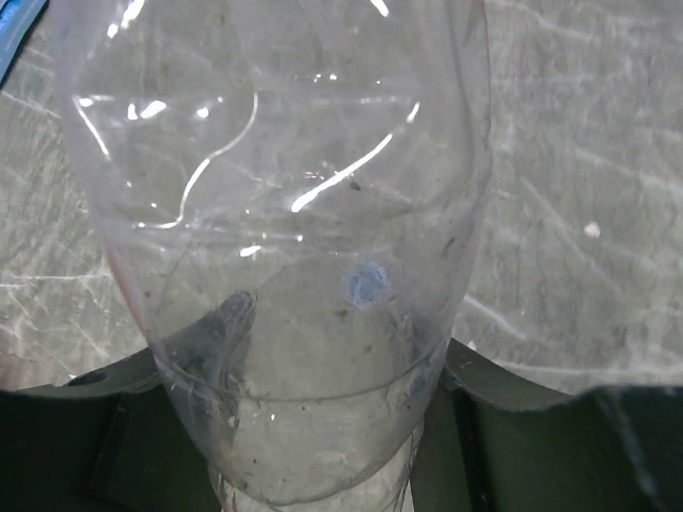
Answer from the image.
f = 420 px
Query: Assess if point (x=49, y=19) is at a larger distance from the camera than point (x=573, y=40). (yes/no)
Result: yes
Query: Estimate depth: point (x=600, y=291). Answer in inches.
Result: 9.7in
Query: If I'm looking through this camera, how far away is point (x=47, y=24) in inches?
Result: 19.8in
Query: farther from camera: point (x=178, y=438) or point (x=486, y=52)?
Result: point (x=486, y=52)
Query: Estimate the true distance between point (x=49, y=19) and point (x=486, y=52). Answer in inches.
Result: 20.4in
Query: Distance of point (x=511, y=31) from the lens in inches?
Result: 12.7in
